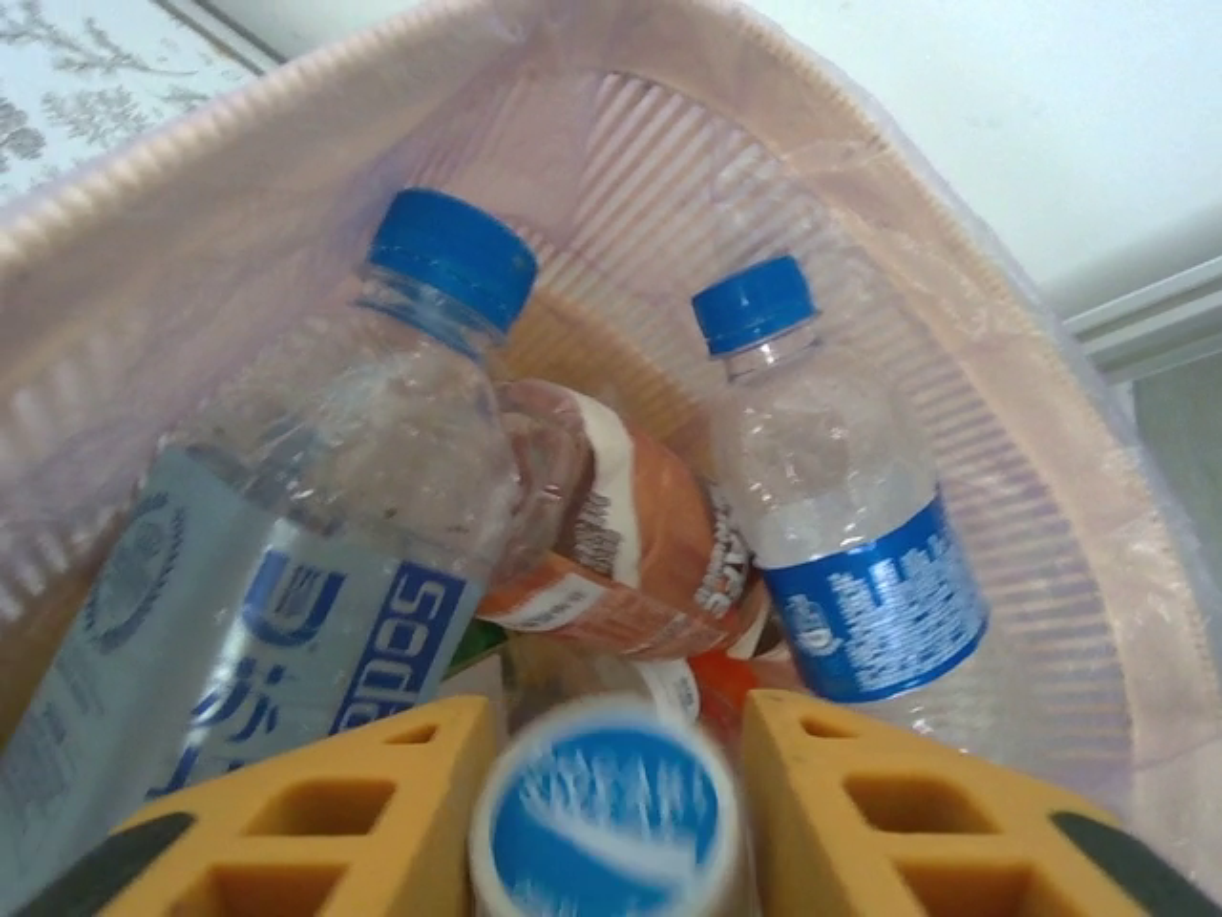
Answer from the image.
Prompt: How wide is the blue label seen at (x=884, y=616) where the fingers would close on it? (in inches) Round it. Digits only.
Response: 2

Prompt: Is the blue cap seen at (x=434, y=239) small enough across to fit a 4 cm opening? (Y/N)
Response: Y

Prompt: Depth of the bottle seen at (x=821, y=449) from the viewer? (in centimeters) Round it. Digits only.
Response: 19

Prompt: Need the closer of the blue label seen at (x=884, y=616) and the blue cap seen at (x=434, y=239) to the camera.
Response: blue cap

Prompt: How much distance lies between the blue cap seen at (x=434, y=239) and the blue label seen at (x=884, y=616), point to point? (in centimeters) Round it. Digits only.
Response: 13

